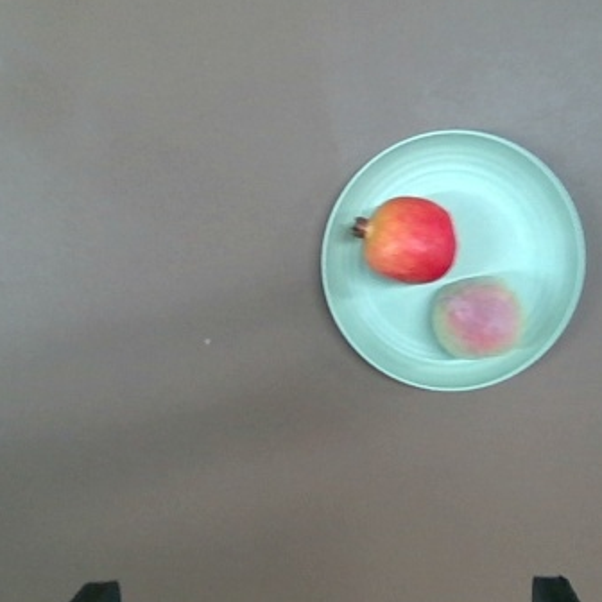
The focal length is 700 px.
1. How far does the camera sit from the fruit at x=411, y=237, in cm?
56.2 cm.
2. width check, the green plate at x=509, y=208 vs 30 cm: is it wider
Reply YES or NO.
NO.
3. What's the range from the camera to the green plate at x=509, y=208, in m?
0.608 m.
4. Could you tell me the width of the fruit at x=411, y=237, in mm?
77 mm.
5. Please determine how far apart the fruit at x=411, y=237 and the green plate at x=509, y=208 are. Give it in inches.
4.1 in.
